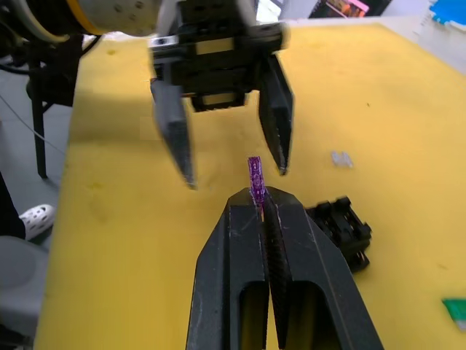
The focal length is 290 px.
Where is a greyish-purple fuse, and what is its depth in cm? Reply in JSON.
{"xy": [255, 176], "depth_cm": 10.3}
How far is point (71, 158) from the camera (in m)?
0.25
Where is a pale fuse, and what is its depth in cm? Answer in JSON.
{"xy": [341, 157], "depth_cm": 27.9}
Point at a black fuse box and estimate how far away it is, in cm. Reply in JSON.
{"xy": [341, 225], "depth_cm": 19.0}
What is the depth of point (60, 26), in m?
0.23
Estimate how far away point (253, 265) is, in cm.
6.1
